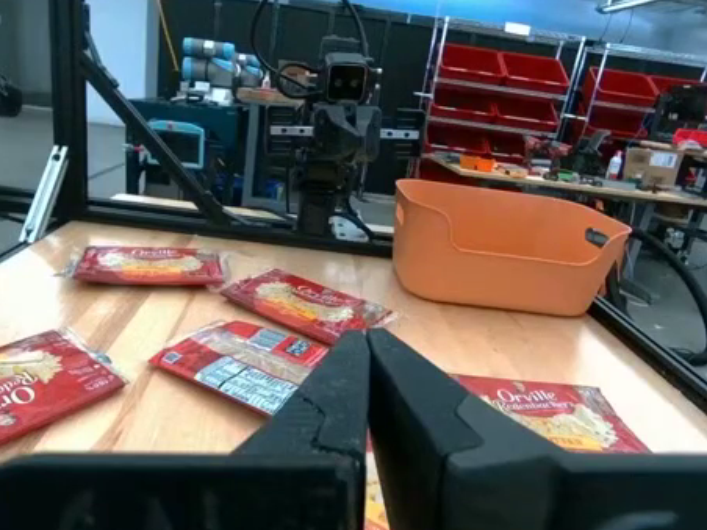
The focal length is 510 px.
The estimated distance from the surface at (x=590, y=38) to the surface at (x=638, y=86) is 0.57m.
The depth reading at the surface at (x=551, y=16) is 4.17m.
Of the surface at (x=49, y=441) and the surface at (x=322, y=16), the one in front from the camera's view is the surface at (x=49, y=441).
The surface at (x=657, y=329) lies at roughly 2.95m from the camera.
